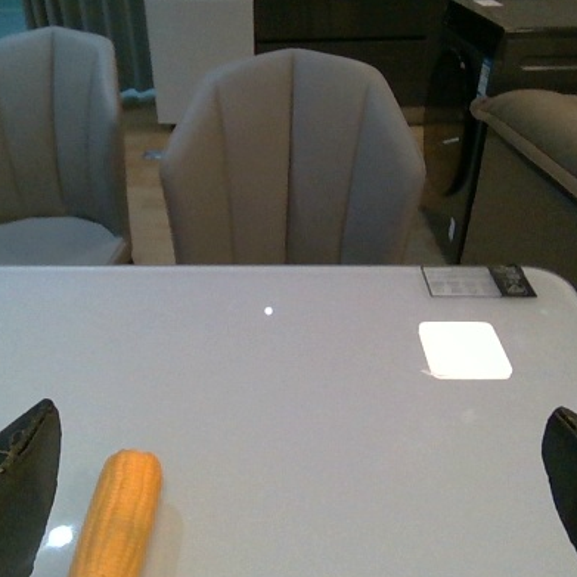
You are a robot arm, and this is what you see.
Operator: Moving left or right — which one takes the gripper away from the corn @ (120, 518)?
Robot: right
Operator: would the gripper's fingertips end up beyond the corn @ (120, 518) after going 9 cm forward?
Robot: no
